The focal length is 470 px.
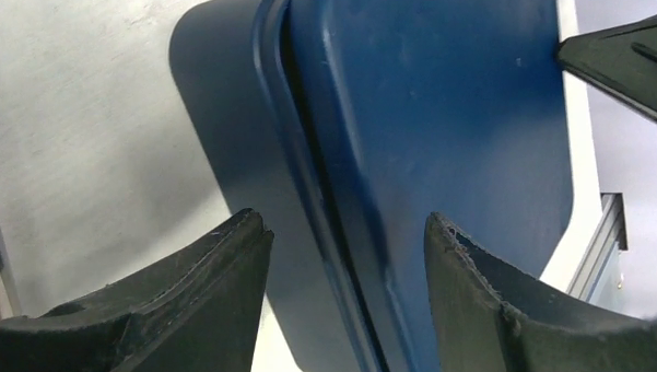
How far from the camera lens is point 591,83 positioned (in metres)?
0.249

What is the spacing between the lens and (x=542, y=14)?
226mm

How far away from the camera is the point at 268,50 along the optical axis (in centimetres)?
12.9

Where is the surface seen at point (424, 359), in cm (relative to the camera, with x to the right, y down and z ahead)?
(3.3, 6.0, 16.4)

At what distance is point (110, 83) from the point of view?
15.7cm

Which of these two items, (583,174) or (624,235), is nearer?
(583,174)

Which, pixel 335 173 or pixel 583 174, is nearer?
pixel 335 173

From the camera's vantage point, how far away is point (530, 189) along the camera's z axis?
22.8 centimetres

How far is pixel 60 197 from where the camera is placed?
0.152 metres

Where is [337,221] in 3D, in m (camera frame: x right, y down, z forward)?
(0.003, 0.011, 0.148)

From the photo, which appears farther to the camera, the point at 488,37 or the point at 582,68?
the point at 582,68

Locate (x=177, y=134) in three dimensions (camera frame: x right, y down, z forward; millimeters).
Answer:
(-54, -19, 174)

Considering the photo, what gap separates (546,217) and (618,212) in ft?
1.369

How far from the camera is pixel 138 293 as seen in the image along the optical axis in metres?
0.084

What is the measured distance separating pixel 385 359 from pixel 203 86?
113mm

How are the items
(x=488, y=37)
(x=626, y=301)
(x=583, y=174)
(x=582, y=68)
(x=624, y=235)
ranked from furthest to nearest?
(x=626, y=301) > (x=624, y=235) > (x=583, y=174) > (x=582, y=68) > (x=488, y=37)

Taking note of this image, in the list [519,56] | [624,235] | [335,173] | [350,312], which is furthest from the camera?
[624,235]

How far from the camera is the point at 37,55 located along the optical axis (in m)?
0.142

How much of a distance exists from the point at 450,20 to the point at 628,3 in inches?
14.80

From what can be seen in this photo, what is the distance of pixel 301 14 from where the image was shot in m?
0.125

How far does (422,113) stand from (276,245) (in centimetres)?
7.2

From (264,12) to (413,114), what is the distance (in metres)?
0.057
